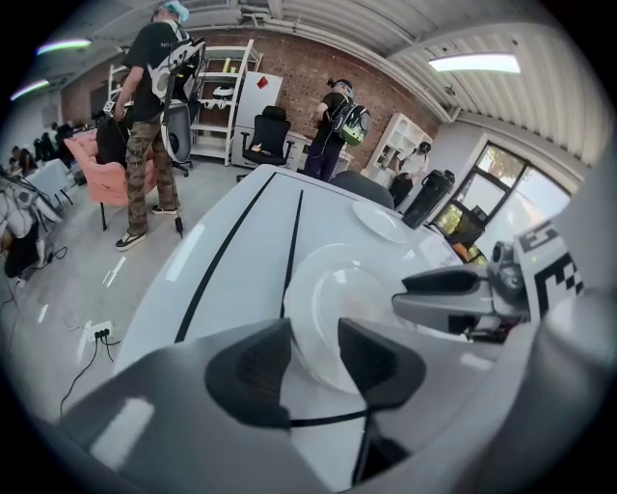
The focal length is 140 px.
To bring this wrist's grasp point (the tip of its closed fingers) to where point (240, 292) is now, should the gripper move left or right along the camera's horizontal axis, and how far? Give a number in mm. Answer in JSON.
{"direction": "left", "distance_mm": 76}

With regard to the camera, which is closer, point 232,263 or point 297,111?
point 232,263

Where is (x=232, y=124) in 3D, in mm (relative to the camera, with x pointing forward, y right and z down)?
(1653, -1214, -1833)

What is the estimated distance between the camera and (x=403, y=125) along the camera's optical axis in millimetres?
2000

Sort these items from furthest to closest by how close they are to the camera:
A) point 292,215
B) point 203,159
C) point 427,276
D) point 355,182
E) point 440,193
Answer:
point 203,159, point 355,182, point 440,193, point 292,215, point 427,276

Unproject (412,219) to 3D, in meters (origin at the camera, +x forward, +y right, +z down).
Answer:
(0.410, 0.316, -0.085)

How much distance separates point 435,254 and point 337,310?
1.394 feet

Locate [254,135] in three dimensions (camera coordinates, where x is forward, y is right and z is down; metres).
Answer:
(1.616, -0.802, -1.502)

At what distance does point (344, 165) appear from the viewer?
237.8 cm

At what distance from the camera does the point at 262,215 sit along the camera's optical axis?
0.213 m

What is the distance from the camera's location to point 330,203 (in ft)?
1.070

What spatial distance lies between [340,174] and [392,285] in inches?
30.38

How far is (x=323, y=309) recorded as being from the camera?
0.119 meters

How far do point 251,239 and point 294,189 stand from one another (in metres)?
0.188

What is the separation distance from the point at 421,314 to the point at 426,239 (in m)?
0.425

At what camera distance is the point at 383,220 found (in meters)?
0.368

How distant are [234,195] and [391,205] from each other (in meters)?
0.863

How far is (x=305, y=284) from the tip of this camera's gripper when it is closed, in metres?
0.028

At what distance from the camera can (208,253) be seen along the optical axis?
0.138m

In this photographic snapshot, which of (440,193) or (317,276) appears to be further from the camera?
(440,193)

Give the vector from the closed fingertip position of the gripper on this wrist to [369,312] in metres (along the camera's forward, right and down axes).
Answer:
(0.018, 0.046, 0.010)

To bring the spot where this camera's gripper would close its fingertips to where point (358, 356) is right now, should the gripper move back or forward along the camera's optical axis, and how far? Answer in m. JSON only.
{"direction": "back", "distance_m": 0.032}

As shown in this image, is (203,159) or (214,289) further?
(203,159)

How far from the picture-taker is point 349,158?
2245 millimetres

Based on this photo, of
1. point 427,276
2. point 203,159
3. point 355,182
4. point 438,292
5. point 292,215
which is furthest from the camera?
point 203,159

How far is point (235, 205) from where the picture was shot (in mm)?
208

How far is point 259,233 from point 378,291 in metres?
0.158
